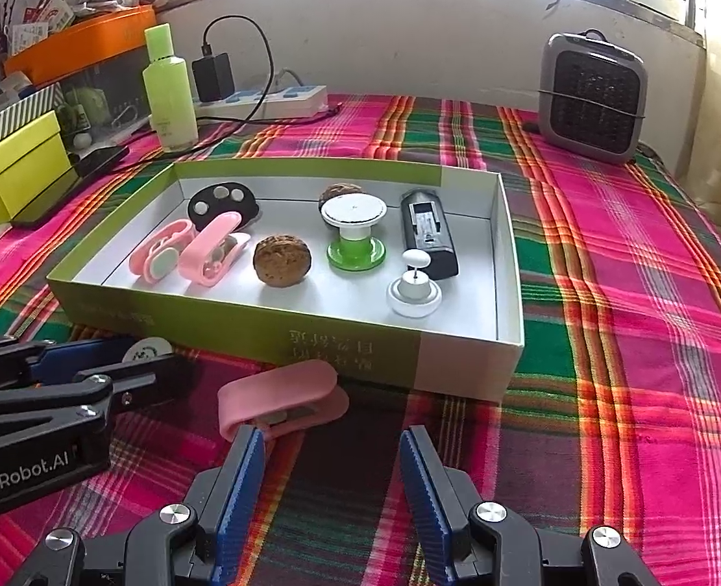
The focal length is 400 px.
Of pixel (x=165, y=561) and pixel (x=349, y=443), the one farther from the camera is pixel (x=349, y=443).
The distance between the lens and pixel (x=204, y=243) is twenty-one centimetres.
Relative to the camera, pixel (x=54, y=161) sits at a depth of forty-one centimetres.
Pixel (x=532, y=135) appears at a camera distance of forty-one centimetres.
